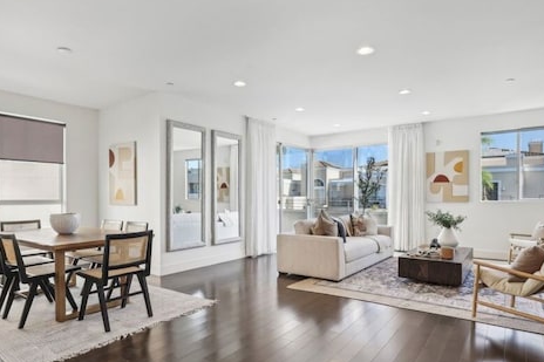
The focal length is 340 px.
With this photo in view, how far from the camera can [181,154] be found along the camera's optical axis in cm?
538

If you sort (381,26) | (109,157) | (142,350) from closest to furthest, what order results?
(142,350) → (381,26) → (109,157)

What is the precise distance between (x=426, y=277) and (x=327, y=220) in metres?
1.52

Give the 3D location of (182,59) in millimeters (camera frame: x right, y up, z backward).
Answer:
(-999, 1354, -3841)

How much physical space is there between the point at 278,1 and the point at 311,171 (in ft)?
20.0

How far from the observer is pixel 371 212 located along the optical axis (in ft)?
25.6

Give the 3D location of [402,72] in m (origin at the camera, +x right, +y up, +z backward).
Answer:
(1.62, 1.34, -4.20)

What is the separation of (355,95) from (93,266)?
425cm

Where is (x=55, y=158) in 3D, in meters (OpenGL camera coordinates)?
(-3.59, 0.36, -5.66)

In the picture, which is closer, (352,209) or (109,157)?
(109,157)

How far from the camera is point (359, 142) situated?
8.01 m

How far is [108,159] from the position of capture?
19.3ft

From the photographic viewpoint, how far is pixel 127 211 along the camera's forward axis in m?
5.51

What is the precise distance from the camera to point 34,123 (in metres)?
5.46

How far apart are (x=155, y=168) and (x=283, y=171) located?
3464 mm

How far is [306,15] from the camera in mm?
2903

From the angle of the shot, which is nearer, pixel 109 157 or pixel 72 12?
pixel 72 12

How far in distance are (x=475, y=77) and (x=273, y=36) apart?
2857 millimetres

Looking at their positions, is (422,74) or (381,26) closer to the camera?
(381,26)

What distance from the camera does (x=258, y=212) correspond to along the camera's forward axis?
21.8 ft

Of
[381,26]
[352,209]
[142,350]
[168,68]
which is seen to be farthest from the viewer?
[352,209]

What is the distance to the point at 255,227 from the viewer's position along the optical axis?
21.4 feet

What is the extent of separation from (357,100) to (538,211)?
12.8 feet
